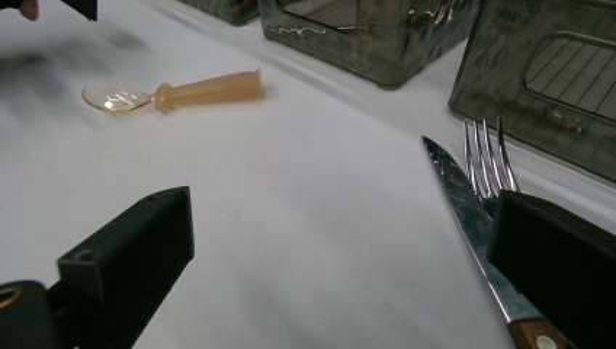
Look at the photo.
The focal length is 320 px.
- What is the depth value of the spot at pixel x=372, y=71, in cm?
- That's 22.5 cm.
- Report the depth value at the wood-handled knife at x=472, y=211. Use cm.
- Depth: 15.2 cm.
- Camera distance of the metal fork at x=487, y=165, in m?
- Looks like 0.172 m.
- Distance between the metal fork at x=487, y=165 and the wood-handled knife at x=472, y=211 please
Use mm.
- 36 mm or so.
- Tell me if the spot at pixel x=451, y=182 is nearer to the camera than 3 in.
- no
